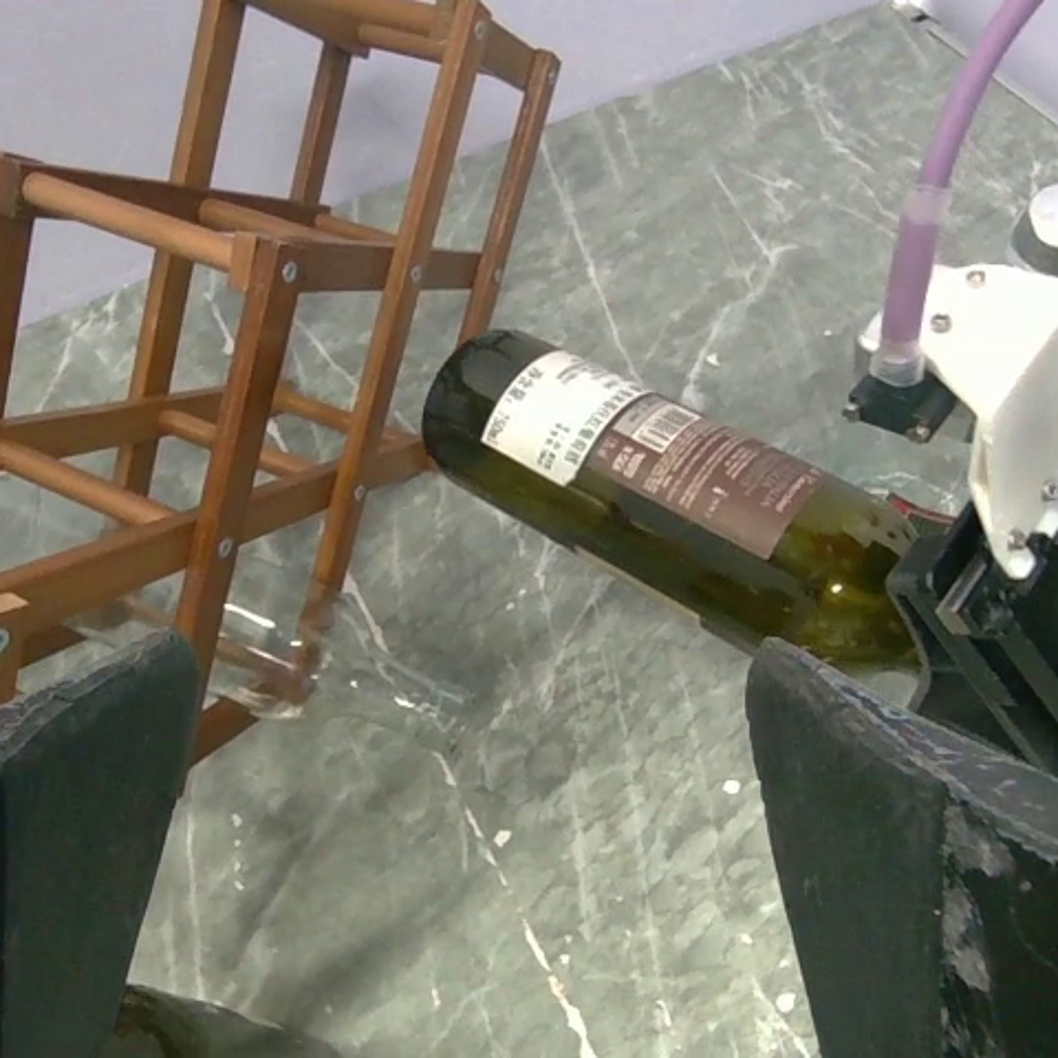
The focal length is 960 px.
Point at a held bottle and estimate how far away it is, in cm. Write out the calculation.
Location: (655, 499)
Edges: (642, 582), (716, 422)
Apparent span = sqrt((716 - 642)**2 + (582 - 422)**2) = 176 px
Physical span ~ 6.7 cm
Distance = focal length * physical span / apparent span = 960 * 6.7 / 176 = 36.5 cm
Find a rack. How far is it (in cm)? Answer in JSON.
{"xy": [241, 397], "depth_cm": 33.5}
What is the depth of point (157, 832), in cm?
13.0
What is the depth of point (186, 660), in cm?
14.3
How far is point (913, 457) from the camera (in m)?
0.548
